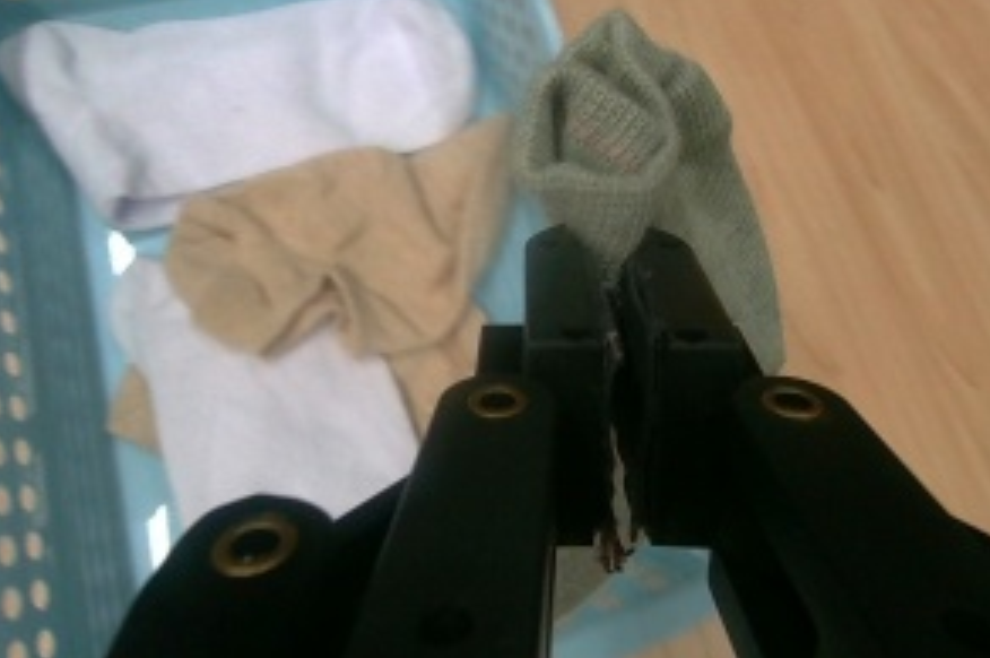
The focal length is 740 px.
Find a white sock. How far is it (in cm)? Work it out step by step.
Location: (177, 110)
Edges: (45, 130), (473, 89)
Size in the image = √((473 − 45)² + (130 − 89)²) = 430 px
Real size ≈ 16.6 cm
Depth = focal length × real size ÷ size in the image = 740 × 16.6 ÷ 430 = 28.6 cm
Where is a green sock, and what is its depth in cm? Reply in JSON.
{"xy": [622, 157], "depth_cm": 11.4}
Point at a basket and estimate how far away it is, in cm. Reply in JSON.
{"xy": [18, 520], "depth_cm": 22.9}
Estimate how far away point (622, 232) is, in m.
0.110
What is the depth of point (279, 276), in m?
0.267
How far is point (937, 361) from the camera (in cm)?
32.6
